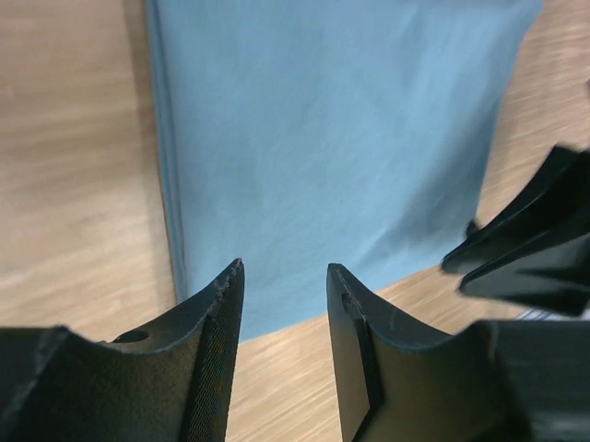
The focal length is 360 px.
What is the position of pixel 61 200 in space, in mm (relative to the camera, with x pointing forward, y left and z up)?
(166, 109, 11)

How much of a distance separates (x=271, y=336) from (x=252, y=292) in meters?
0.07

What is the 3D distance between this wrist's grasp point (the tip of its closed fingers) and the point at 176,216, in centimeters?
7.4

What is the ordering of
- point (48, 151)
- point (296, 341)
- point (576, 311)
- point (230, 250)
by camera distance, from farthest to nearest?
point (296, 341)
point (576, 311)
point (230, 250)
point (48, 151)

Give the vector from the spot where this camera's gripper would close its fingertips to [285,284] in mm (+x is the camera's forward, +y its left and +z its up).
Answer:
(88, 4, -22)

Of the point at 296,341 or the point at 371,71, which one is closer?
the point at 371,71

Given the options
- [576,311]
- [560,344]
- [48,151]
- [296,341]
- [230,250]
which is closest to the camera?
[560,344]

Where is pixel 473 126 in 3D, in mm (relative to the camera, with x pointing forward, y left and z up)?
(272, -134, 73)

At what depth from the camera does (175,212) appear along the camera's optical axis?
188 mm

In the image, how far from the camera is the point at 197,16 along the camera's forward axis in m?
0.15

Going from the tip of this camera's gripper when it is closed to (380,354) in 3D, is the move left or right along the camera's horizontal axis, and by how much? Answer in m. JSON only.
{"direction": "right", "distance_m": 0.017}

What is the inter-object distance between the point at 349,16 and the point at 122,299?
0.20 meters

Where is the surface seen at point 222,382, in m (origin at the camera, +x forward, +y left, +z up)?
(0.094, 0.019, -0.042)

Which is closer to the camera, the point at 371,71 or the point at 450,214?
the point at 371,71

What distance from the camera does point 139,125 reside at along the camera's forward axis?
0.17m

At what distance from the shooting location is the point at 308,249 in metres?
0.24

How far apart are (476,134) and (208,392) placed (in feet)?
0.91

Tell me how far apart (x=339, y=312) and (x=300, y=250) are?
13.2 centimetres

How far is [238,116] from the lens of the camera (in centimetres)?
18.0

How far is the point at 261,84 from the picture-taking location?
7.09 inches

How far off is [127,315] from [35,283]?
5.1cm

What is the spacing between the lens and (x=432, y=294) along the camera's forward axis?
393 millimetres

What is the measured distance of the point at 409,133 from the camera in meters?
0.24

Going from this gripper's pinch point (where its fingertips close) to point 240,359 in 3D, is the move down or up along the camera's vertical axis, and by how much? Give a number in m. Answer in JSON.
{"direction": "down", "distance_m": 0.086}

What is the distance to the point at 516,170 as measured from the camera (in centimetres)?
38.0

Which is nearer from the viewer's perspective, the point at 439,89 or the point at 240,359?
the point at 439,89

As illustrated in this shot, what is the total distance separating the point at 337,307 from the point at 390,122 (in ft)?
0.52
